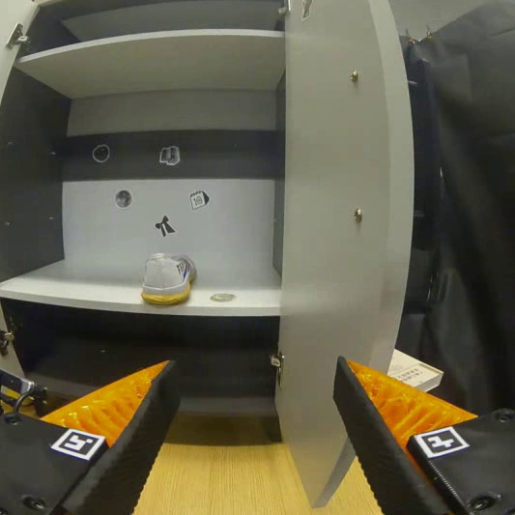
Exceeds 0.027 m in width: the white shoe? yes
